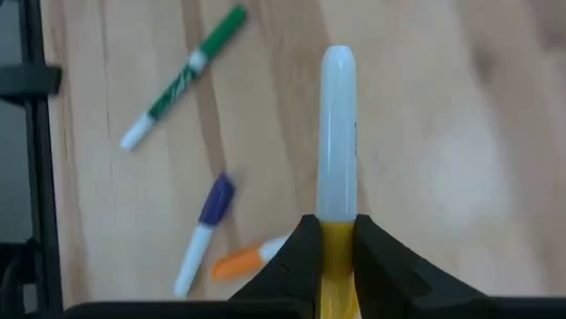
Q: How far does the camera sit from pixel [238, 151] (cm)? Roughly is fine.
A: 24 centimeters.
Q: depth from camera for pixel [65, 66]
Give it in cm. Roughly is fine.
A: 29 centimeters.
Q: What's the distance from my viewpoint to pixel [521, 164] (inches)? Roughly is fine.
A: 8 inches.
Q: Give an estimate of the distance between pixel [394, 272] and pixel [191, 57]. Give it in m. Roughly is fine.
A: 0.23 meters.
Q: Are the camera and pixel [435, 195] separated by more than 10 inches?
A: No.
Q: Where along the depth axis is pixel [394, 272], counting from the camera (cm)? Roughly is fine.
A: 7 centimeters.
